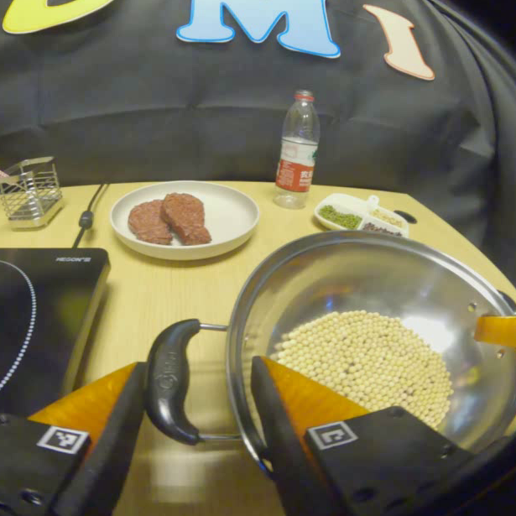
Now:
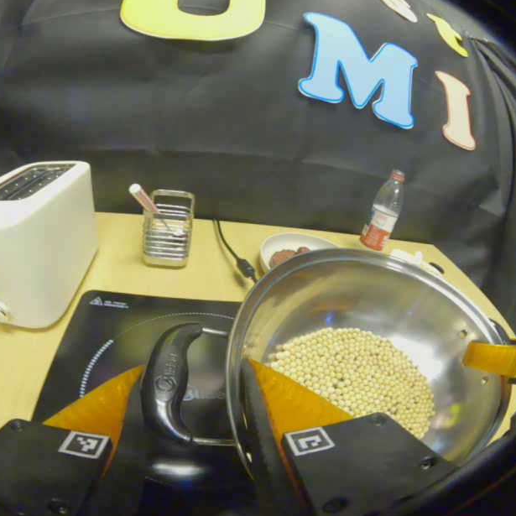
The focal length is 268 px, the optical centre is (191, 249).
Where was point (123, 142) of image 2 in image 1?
[14, 125]
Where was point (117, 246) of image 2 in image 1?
[0, 218]
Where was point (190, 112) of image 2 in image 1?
[64, 84]
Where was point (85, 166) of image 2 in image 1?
out of view
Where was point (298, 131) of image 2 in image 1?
[182, 76]
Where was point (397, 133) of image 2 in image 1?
[320, 65]
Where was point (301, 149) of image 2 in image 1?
[190, 95]
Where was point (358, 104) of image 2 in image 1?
[256, 38]
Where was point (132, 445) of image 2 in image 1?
on the gripper
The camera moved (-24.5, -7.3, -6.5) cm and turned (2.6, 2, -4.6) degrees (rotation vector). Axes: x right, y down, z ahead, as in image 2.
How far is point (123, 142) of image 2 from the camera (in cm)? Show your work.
Match in image 1: (14, 125)
Lens distortion: too large to triangulate
Depth ≈ 50.8 cm
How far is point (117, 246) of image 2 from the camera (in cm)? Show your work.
Match in image 1: (0, 218)
Lens distortion: too large to triangulate
Depth ≈ 49.2 cm
